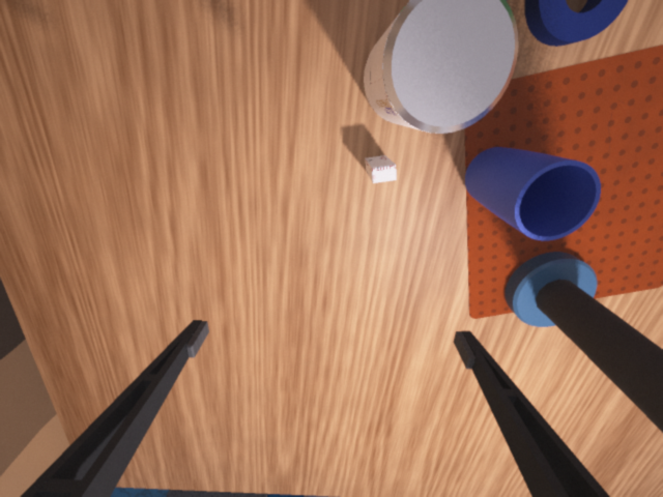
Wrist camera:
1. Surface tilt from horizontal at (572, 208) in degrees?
90
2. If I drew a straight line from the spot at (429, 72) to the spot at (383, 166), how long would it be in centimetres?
9
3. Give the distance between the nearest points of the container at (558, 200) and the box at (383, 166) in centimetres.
8
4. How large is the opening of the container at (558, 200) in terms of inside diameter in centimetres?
5
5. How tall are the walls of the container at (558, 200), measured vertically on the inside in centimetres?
9
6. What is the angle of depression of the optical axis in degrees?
65
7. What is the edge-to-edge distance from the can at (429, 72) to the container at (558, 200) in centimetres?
6
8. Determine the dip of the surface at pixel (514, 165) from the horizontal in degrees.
89
